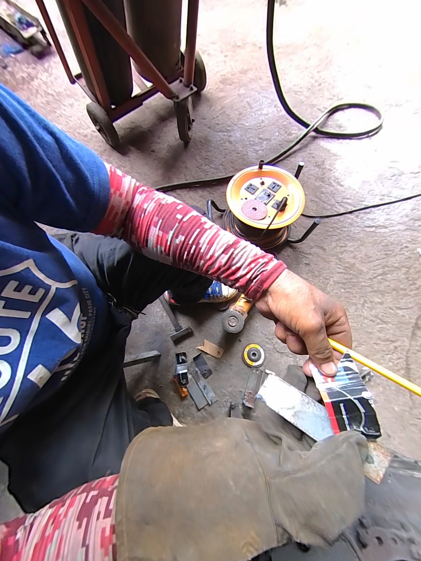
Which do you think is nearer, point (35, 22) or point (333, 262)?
point (333, 262)

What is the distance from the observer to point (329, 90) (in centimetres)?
128.1

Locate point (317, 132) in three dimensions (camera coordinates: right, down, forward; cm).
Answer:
(60.5, -83.6, 107.6)

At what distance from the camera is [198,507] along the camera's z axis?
6.67 inches

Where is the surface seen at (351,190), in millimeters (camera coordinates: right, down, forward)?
(711, -455, 960)

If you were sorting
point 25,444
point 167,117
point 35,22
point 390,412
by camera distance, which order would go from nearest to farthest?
point 25,444 < point 390,412 < point 167,117 < point 35,22

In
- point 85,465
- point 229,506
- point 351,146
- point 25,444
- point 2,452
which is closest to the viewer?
point 229,506

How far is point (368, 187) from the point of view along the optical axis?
96.0cm

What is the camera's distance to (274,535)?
158mm

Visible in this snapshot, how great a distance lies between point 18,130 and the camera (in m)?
0.151

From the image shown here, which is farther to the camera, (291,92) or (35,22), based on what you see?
(35,22)

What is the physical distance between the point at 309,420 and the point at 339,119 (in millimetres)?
1575

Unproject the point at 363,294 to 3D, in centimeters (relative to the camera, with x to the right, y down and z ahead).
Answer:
(63.3, 5.7, 78.5)

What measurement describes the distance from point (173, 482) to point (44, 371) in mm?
169

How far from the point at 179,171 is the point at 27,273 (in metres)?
1.080

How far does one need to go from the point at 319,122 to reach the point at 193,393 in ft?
5.032

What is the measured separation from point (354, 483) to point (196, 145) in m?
1.368

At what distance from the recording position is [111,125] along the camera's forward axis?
40.47 inches

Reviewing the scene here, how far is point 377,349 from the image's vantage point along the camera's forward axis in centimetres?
71.7

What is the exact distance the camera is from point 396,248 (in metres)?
0.846

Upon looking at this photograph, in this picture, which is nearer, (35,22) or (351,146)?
(351,146)

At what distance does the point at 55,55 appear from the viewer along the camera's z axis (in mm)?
1496

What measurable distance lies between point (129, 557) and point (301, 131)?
151.7 cm
